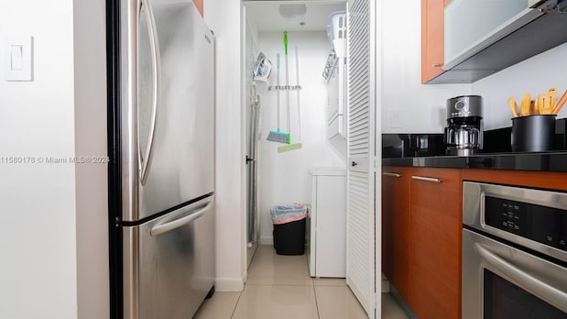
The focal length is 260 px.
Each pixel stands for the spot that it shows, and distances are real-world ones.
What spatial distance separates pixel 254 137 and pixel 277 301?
1511 millimetres

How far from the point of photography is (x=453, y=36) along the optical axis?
1.46 meters

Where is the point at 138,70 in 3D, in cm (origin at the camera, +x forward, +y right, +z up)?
(92, -50, 31)

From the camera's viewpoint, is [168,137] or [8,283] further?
[168,137]

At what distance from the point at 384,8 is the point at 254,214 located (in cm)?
203

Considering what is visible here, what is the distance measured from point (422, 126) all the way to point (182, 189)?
1625 mm

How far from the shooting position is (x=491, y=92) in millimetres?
1597

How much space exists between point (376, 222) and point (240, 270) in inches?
39.5

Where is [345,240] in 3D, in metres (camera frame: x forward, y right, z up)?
(1.99, 0.47, -0.61)

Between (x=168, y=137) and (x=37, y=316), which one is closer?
(x=37, y=316)

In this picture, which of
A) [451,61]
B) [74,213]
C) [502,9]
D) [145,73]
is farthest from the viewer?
[451,61]

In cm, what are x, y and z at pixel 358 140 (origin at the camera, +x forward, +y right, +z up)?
(168, 48, 12)

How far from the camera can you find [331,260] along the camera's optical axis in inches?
79.5

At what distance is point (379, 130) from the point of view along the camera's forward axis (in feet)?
4.68

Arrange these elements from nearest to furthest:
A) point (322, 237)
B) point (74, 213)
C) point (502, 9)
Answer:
point (74, 213), point (502, 9), point (322, 237)

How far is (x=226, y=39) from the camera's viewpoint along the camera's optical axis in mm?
1834

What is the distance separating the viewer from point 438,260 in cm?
109

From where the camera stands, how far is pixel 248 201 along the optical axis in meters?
2.53

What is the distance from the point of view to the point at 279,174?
287 centimetres

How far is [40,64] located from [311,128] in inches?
90.6

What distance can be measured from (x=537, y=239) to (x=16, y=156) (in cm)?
144

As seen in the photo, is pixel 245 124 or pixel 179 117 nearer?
pixel 179 117

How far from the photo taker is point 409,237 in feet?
4.47
